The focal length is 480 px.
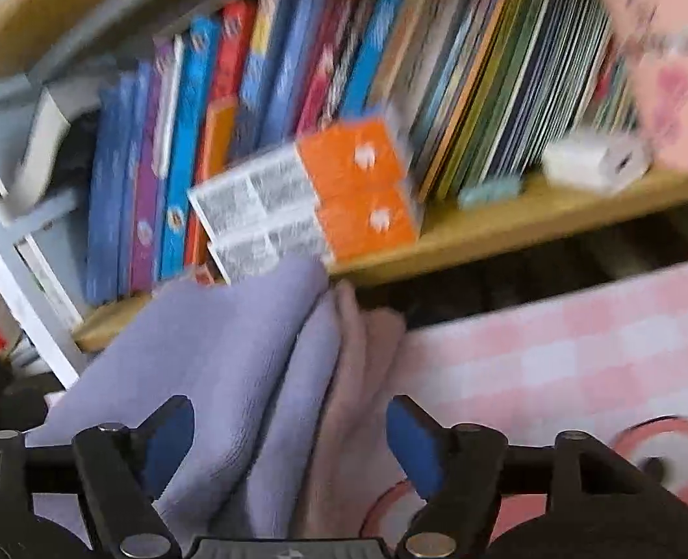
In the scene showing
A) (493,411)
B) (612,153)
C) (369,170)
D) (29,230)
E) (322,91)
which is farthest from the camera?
(29,230)

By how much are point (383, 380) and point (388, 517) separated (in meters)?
0.088

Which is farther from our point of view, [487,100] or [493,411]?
[487,100]

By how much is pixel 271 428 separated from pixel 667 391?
15.9 centimetres

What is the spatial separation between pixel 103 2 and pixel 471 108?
327 millimetres

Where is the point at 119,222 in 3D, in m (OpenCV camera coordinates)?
(-0.205, -0.054, 0.412)

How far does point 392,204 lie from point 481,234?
55 millimetres

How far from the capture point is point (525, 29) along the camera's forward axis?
0.261 metres

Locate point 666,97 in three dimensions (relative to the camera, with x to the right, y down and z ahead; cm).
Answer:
(17.4, -9.6, 20.3)

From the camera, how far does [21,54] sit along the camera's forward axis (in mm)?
345

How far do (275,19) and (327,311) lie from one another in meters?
0.209

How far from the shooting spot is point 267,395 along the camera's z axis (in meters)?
0.194

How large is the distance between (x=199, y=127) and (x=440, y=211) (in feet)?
0.629

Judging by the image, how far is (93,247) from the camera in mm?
433

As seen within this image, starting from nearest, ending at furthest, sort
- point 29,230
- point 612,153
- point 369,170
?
point 612,153, point 369,170, point 29,230

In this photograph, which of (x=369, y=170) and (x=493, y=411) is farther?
(x=369, y=170)

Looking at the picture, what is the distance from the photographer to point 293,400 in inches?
7.13

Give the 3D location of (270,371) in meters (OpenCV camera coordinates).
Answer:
(-0.031, 0.039, 0.203)

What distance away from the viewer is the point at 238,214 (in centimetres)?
31.2

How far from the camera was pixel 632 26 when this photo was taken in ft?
0.645

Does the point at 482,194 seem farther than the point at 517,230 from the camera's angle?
Yes

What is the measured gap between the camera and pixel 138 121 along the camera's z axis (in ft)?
1.186

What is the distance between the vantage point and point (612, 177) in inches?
9.28
